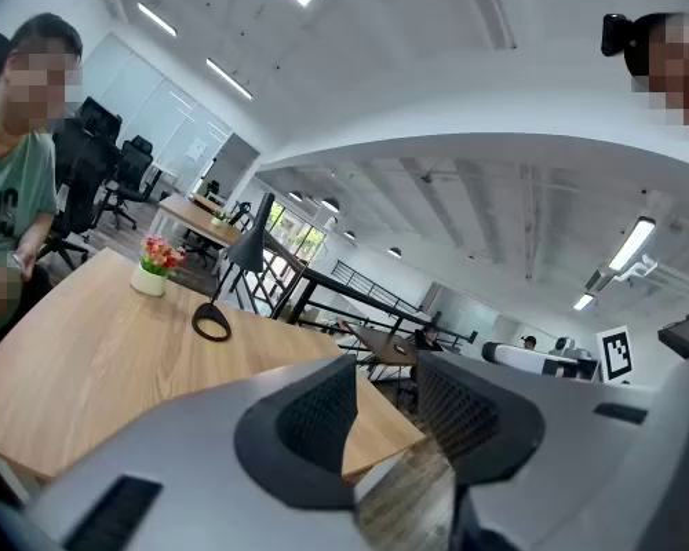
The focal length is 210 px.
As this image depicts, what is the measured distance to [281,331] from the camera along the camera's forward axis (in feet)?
3.368

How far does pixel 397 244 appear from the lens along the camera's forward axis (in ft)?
19.355

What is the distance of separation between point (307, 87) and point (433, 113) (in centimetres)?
339.3

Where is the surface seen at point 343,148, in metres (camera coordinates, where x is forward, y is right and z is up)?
(1.903, -0.046, 1.300)

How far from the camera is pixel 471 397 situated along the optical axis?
6.5 cm

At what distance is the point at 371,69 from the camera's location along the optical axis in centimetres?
202.7

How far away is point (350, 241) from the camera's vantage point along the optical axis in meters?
6.161

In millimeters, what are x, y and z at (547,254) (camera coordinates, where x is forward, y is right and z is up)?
(2910, 3972, 301)

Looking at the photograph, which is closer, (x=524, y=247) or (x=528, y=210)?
(x=528, y=210)

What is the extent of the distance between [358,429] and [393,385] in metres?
2.388

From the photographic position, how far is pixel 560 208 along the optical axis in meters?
1.860

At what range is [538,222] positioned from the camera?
95.99 inches

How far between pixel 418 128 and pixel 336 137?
4.574 ft

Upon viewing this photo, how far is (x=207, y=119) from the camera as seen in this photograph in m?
3.689

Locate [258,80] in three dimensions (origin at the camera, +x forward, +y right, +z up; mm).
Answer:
(3471, -2195, 4281)

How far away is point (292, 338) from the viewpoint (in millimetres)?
1022

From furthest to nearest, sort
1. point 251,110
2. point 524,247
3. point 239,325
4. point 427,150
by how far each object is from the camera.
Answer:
1. point 251,110
2. point 524,247
3. point 427,150
4. point 239,325

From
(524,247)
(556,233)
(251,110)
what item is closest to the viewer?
(556,233)

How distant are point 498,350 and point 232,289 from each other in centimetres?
278.4

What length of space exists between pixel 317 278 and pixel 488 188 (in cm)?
298.9

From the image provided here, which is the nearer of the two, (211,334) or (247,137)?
(211,334)

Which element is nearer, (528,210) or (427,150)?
(427,150)

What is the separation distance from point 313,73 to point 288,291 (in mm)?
3758
